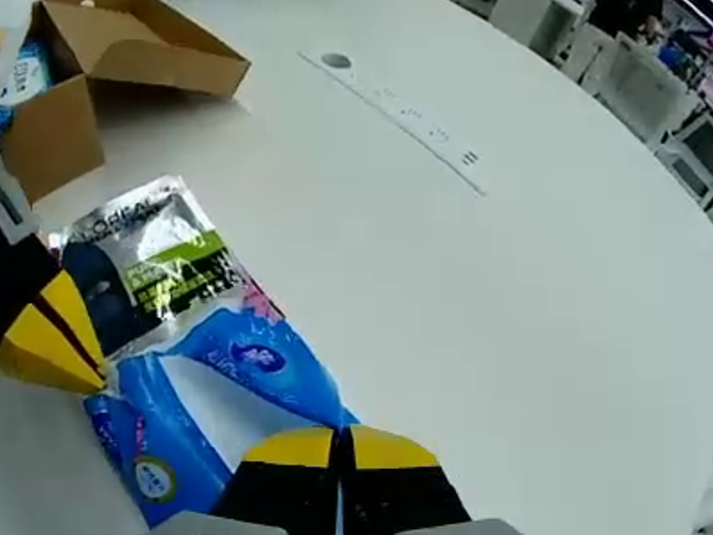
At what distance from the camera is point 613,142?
1.892ft

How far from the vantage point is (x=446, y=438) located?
22.3cm

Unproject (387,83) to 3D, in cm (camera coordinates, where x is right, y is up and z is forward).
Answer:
(4.1, 23.0, 43.5)

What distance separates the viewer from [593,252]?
0.368 m

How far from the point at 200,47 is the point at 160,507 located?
410 mm

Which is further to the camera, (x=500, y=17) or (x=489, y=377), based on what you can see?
(x=500, y=17)

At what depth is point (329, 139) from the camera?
0.347m

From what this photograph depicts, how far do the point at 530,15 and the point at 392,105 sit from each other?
9.213ft

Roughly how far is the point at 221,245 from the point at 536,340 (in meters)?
0.255

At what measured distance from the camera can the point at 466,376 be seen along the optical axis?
0.251 metres

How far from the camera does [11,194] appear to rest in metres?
0.110

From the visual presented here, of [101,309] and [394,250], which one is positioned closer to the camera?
[101,309]

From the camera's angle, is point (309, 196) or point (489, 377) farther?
point (309, 196)

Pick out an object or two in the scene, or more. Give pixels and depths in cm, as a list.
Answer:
- open brown cardboard shoe box [96, 74]: 19.7 cm
- pack [205, 406]: 12.0 cm
- recessed grey socket strip [401, 119]: 39.6 cm

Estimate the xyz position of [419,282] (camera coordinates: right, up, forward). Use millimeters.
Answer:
(47, -12, 283)

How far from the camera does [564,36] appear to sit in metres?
2.444

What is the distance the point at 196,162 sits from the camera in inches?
11.45

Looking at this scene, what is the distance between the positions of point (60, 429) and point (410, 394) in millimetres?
222
